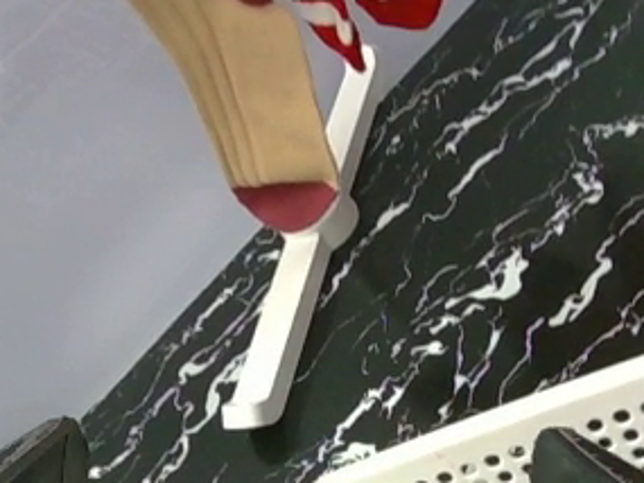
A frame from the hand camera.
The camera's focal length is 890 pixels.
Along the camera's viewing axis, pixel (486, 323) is 53.0 cm out.
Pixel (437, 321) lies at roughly 55.2 cm from the camera.
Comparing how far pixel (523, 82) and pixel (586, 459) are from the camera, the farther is pixel (523, 82).
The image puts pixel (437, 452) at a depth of 38.1 cm.
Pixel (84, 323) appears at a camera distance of 72.8 cm.
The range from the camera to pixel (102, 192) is 70.5 cm.
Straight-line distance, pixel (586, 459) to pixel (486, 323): 41.6 cm.
